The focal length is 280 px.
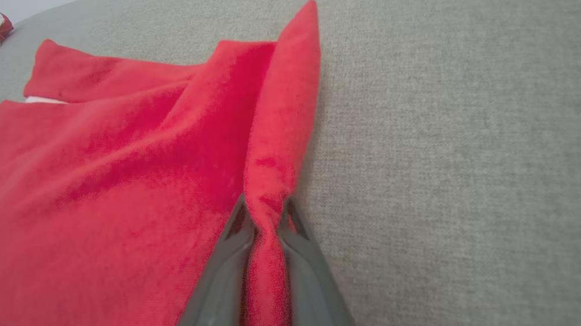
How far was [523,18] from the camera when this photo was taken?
13.3 cm

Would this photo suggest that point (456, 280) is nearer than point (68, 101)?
Yes

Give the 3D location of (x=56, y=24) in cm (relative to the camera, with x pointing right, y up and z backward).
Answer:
(-25.3, 15.0, -30.1)

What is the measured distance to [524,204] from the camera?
0.09 metres

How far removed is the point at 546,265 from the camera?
7.9 centimetres

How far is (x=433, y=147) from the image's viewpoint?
10.8cm

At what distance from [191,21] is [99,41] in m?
0.09

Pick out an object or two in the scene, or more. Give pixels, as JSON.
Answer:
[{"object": "red cloth", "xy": [277, 135]}]

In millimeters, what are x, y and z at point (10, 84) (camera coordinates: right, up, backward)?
(-247, 70, -236)

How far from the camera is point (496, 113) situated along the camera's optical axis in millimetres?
109

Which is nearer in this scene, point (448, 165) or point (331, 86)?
point (448, 165)

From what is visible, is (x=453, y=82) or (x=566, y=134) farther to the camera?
(x=453, y=82)

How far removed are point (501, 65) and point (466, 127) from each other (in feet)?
0.12

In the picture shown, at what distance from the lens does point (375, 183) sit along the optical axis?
0.344 feet

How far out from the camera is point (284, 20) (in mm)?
176

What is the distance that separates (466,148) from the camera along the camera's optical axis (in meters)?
0.10

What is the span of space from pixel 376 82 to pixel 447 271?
0.08 m

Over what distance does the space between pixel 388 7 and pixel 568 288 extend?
0.15m
